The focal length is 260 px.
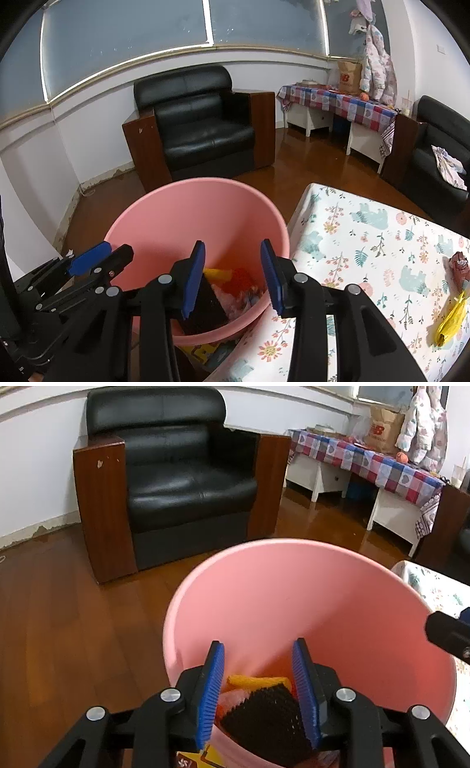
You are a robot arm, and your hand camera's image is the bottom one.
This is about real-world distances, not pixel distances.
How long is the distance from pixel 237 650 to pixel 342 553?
155 millimetres

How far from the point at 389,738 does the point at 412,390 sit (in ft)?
7.995

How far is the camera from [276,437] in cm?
96.3

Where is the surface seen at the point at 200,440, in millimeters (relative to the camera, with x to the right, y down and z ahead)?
(-197, -731, 1229)

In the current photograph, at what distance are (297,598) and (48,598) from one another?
105.4cm

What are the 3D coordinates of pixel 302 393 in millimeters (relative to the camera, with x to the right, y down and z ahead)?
(498, -1469, 1601)

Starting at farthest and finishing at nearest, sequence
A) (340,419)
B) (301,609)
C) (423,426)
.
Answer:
(340,419), (423,426), (301,609)

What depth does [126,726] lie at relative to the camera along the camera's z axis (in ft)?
0.224

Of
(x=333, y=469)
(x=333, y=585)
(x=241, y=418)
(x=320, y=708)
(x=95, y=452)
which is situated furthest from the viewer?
(x=333, y=469)

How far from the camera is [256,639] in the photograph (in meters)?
0.293

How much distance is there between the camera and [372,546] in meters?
1.390

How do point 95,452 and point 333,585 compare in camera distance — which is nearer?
point 333,585

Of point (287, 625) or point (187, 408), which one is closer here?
point (287, 625)

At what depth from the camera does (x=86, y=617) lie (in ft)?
2.689

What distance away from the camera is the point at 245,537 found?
1.232m

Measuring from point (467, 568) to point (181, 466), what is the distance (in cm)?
157.6

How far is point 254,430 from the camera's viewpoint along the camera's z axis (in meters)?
1.084

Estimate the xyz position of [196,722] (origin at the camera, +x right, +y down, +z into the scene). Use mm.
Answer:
(-13, 45, 70)

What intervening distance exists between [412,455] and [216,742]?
1985 mm

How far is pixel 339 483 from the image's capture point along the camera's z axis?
6.335ft

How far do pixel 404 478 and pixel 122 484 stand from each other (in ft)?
4.772

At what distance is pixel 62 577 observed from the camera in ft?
3.214

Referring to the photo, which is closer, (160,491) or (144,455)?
(160,491)
